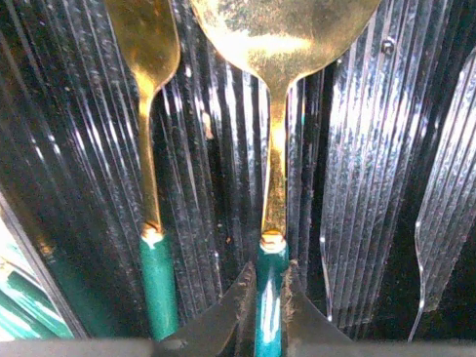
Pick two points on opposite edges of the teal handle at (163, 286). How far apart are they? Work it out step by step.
Actual span: about 1.1 cm
Edges: (145, 288), (174, 285)
Span in pixels = sqrt((174 - 145)^2 + (288 - 285)^2) = 29 px
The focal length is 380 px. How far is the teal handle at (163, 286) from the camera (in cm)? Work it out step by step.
Depth = focal length * actual span / span in pixels = 380 * 1.1 / 29 = 14.4 cm
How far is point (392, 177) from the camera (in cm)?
15.8
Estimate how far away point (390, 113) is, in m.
0.14
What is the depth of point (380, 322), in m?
0.22
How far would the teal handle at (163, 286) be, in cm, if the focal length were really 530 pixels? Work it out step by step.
Depth = focal length * actual span / span in pixels = 530 * 1.1 / 29 = 20.1 cm
